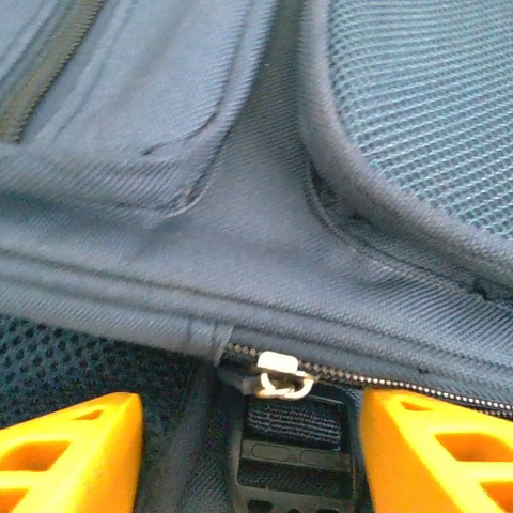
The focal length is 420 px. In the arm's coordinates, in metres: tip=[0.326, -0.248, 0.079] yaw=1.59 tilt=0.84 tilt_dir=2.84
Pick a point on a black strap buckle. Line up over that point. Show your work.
Black strap buckle: at (294, 451)
Spot straight below the gripper: (247, 405)
Gap right in the picture ≈ 0.007 m
Gap up in the picture ≈ -0.008 m
Picture right, in the arm's axes = (cos(yaw), sin(yaw)) = (cos(1.59), sin(1.59)) = (-0.019, 1.000)
Picture up, in the arm's axes = (-sin(yaw), cos(yaw)) = (-1.000, -0.019)
Move = gap right · picture right + gap up · picture up = 0.007 · (-0.019, 1.000) + (-0.008) · (-1.000, -0.019) = (0.008, 0.007) m
New position = tip + move = (0.326, -0.248) + (0.008, 0.007) = (0.334, -0.241) m
Length of the move = √(0.008² + 0.007²) = 0.011 m
Lined up before the move (within 0.02 m)? 0.011 < 0.02, so yes
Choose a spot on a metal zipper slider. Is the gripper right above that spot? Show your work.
Metal zipper slider: at (282, 382)
Spot straight below the gripper: (247, 405)
Gap right in the picture ≈ 0.000 m
Gap up in the picture ≈ 0.005 m
Picture right, in the arm's axes = (cos(yaw), sin(yaw)) = (cos(1.59), sin(1.59)) = (-0.019, 1.000)
Picture up, in the arm's axes = (-sin(yaw), cos(yaw)) = (-1.000, -0.019)
Move = gap right · picture right + gap up · picture up = 0.000 · (-0.019, 1.000) + 0.005 · (-1.000, -0.019) = (-0.005, 0.000) m
New position = tip + move = (0.326, -0.248) + (-0.005, 0.000) = (0.321, -0.248) m
Length of the move = √((-0.005)² + 0.000²) = 0.005 m
Lined up (within 0.02 m)? 0.005 < 0.02, so yes
